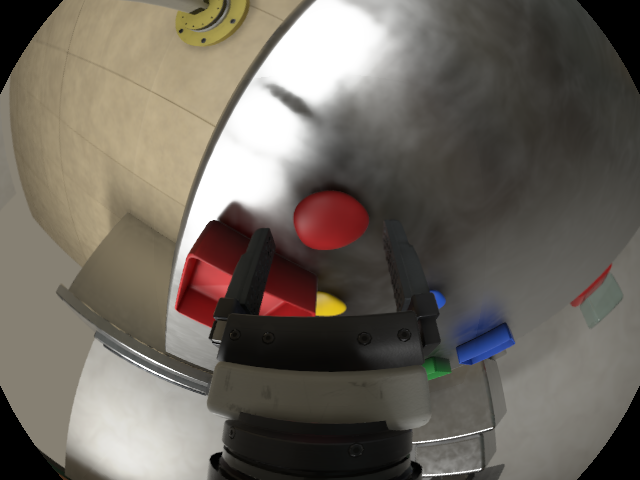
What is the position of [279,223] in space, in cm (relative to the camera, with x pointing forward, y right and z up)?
(16.9, -3.3, 1.3)

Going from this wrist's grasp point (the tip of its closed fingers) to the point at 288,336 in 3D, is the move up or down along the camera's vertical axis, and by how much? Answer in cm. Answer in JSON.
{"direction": "down", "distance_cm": 3.6}

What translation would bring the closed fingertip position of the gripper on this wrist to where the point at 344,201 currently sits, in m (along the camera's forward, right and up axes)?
(0.011, 0.012, 0.022)

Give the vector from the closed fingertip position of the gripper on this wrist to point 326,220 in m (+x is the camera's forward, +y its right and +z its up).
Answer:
(0.016, 0.000, 0.010)

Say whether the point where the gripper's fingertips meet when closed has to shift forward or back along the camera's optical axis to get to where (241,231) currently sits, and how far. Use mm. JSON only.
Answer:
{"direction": "forward", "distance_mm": 47}

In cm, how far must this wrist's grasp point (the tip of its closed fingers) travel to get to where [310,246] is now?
4.1

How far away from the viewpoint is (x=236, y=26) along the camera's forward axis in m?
0.50

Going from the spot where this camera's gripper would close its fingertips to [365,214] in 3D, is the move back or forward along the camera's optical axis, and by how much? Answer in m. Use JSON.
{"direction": "forward", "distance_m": 0.020}

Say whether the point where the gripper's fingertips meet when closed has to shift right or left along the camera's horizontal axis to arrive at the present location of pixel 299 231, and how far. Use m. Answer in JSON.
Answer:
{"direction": "left", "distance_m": 0.019}

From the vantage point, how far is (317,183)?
0.472 ft

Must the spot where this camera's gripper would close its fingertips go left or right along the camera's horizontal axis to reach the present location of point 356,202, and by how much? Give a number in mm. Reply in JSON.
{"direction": "right", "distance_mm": 21}

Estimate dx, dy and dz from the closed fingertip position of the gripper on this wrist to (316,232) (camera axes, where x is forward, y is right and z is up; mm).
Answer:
(22, -7, 1)

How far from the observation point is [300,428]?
35 mm

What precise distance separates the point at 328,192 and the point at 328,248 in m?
0.05

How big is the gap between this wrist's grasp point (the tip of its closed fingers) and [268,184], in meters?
0.06

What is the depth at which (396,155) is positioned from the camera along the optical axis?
0.13 metres

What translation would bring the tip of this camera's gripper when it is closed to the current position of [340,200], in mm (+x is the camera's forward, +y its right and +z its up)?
(10, 10, 23)

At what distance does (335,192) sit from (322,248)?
5.0 centimetres

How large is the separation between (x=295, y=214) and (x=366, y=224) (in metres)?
0.05

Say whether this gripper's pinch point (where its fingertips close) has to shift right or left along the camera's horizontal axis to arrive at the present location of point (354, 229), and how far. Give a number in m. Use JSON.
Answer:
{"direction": "right", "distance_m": 0.021}
